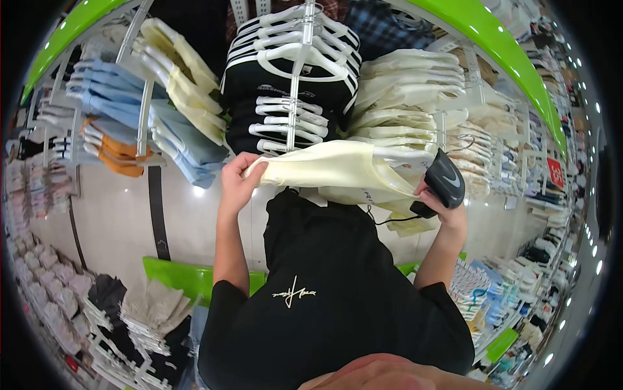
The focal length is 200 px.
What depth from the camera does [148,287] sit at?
73.4cm

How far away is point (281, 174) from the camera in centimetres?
43.1

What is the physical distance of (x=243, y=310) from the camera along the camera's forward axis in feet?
1.344

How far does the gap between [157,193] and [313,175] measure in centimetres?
163.1

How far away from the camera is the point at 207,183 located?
0.645 metres

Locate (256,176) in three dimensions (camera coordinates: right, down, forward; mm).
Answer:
(-107, -38, 407)

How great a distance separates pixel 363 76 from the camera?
0.573 metres

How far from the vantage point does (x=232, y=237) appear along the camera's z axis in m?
0.413

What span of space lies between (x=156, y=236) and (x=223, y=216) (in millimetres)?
1631

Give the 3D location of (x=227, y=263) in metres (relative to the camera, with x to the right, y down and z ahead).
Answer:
(-0.183, 0.156, 0.410)

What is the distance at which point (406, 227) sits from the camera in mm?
521

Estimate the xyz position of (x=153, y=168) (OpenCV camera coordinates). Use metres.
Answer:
(-1.340, -0.227, 1.335)

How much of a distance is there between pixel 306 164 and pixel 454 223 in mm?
308

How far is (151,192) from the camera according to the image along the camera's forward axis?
1361 mm

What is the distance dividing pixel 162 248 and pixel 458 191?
2025mm

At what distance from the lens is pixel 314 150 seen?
0.360 m
